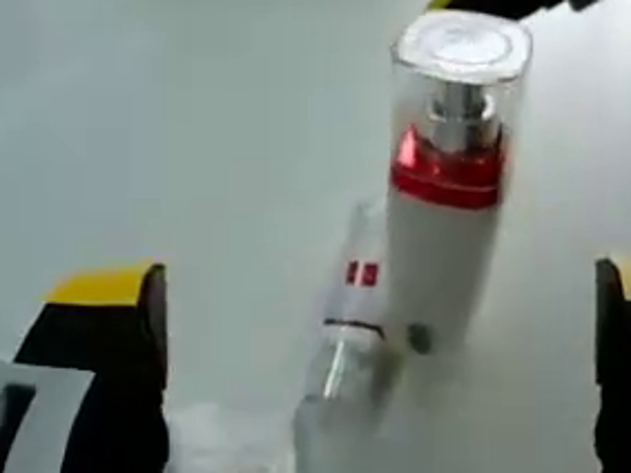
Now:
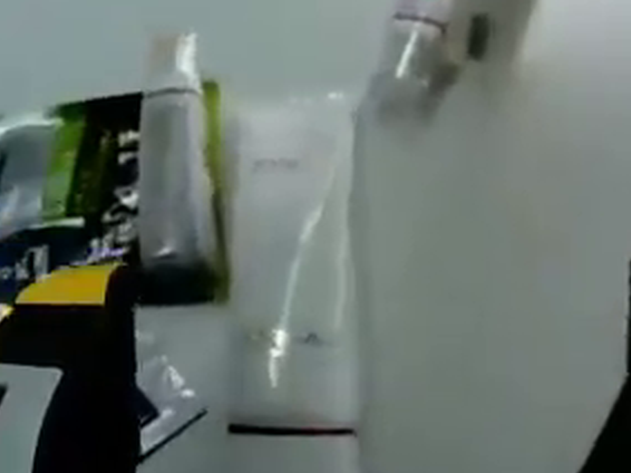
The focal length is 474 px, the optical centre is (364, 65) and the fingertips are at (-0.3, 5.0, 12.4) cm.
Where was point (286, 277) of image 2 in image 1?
out of view
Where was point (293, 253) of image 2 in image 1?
out of view
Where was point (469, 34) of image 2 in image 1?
[409, 336]
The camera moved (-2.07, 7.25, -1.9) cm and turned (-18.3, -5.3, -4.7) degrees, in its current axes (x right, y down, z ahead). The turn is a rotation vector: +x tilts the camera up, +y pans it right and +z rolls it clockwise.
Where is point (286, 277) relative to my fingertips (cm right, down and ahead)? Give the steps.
Same point in image 1: out of view, so can't triangulate
Depth ≈ 15.2 cm
Right of the camera ≈ -2.7 cm
Down from the camera ≈ 7.4 cm
From the fingertips = (right, down, depth) − fingertips = (-2.7, 7.4, 15.2) − (-0.3, 5.0, 12.4) = (-2.4, 2.4, 2.8) cm
Between the fingers? no
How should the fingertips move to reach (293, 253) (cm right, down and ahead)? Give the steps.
Same point in image 1: out of view, so can't triangulate
Depth ≈ 16.0 cm
Right of the camera ≈ -2.6 cm
Down from the camera ≈ 6.8 cm
From the fingertips = (right, down, depth) − fingertips = (-2.6, 6.8, 16.0) − (-0.3, 5.0, 12.4) = (-2.3, 1.8, 3.6) cm
Between the fingers? no
